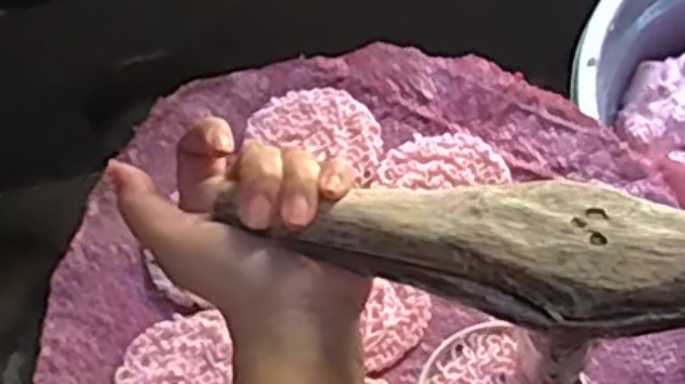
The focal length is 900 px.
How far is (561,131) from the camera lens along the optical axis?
0.532m

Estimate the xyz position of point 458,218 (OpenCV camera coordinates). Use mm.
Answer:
(48, 11, 370)

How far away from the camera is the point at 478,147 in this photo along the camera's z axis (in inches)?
21.01

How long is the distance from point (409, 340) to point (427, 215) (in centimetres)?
12.3

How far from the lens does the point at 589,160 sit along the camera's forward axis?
0.519 m

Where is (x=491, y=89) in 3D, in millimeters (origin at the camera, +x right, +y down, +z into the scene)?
(92, -63, 551)

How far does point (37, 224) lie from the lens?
2.719ft

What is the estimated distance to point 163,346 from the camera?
19.05 inches

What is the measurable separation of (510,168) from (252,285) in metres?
0.209

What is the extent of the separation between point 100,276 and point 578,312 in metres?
0.279

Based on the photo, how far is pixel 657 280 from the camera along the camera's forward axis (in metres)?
0.343

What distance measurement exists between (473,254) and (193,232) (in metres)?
0.117

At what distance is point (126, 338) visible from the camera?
19.42 inches

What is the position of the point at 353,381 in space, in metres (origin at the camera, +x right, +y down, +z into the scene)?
(0.005, 0.082, 0.383)

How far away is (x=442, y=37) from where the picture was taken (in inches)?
33.30

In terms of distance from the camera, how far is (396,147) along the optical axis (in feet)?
1.818
